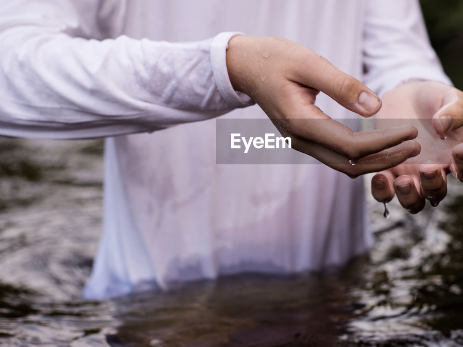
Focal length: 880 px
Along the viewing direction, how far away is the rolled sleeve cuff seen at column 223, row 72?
Approximately 32.0 inches.
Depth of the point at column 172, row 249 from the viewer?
The camera is 43.1 inches from the point at column 172, row 249.
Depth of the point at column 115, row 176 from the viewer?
It's roughly 42.9 inches from the lens.
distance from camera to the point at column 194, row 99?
Around 32.8 inches.
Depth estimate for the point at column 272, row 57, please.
Roughly 31.5 inches from the viewpoint.
